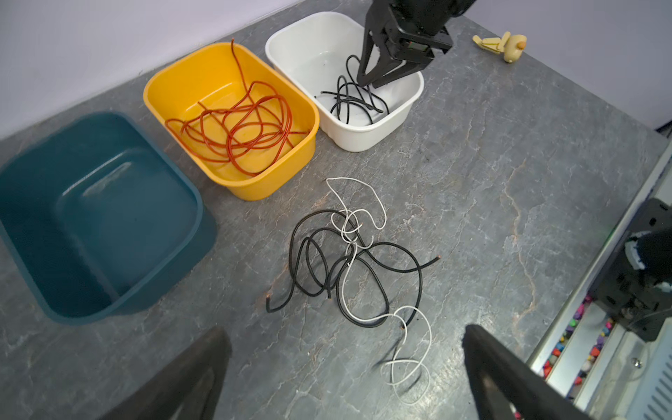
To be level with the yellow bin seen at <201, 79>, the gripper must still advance 0.38 m.
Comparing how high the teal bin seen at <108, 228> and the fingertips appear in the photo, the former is higher.
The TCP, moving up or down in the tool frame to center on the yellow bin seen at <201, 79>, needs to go 0.09 m up.
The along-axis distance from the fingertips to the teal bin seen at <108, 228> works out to 0.21 m.
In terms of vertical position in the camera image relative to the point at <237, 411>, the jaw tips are further up.
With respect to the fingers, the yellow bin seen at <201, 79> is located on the left.
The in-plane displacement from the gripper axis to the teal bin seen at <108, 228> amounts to 0.31 m to the left and 0.08 m down.
